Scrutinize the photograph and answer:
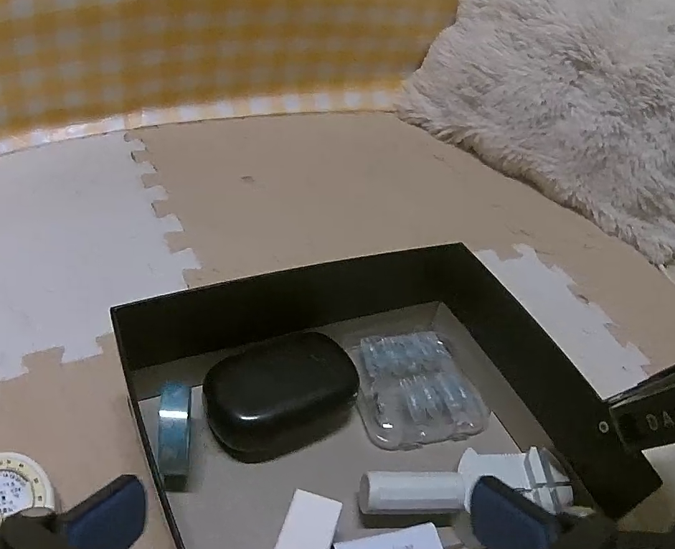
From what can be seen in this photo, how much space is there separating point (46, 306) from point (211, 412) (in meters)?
0.15

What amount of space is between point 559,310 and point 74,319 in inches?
13.60

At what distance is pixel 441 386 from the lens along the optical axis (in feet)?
0.93

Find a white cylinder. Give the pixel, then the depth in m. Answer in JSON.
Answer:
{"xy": [410, 491], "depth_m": 0.218}

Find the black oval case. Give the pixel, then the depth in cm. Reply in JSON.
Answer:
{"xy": [281, 394], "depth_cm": 24.5}

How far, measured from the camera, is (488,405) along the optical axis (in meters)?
0.29

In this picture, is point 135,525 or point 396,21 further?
point 396,21

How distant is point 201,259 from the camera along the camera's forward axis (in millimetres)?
362

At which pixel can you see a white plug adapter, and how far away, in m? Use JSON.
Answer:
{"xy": [525, 473], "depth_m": 0.245}

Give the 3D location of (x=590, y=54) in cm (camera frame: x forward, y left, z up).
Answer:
(46.1, -25.1, 22.8)

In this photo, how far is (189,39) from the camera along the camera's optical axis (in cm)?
46.8

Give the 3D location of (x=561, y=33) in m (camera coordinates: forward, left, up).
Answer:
(0.472, -0.226, 0.251)

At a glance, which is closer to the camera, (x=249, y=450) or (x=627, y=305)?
(x=249, y=450)

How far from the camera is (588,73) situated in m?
0.47

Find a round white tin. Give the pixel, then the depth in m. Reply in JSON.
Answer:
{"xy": [3, 491], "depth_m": 0.190}

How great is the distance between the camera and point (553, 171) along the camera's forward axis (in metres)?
0.52

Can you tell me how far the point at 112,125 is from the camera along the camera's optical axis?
49.8 cm

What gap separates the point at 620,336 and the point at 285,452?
284 mm

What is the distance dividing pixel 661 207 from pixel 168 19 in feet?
1.69

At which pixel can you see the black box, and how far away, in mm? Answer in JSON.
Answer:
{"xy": [525, 329], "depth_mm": 266}

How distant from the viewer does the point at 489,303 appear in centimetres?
28.8

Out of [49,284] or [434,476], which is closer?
[434,476]

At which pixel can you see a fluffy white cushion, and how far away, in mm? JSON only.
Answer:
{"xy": [589, 64], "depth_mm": 465}
